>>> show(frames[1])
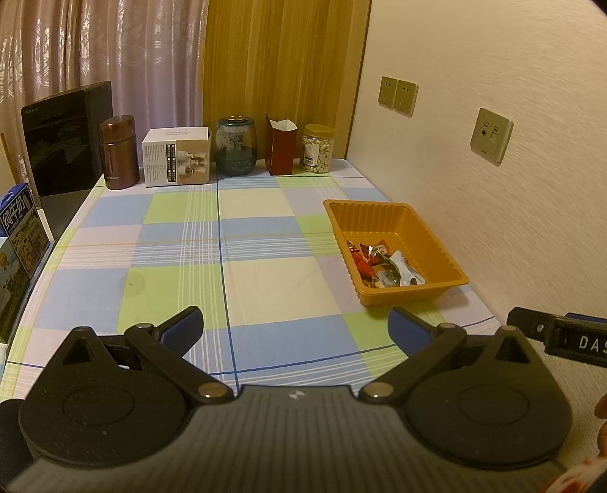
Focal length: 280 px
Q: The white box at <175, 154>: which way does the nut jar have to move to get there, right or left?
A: left
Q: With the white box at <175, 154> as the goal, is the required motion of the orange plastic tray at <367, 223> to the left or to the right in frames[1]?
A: left
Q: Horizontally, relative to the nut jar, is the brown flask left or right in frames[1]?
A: left
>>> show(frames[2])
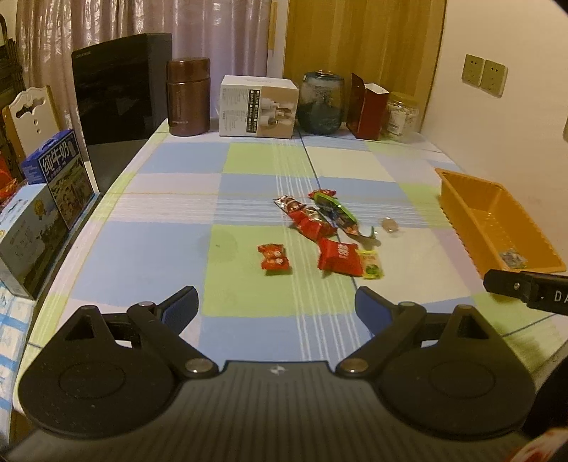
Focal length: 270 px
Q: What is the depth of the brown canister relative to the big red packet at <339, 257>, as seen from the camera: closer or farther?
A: farther
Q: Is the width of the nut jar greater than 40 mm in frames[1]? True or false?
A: True
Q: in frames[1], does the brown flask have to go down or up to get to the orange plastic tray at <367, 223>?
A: down
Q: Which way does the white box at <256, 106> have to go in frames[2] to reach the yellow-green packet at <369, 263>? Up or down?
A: down
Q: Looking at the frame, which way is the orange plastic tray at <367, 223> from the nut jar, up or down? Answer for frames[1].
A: down
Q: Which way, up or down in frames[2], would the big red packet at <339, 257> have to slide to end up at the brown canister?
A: up
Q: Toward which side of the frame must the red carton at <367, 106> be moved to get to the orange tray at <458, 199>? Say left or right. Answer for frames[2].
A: right
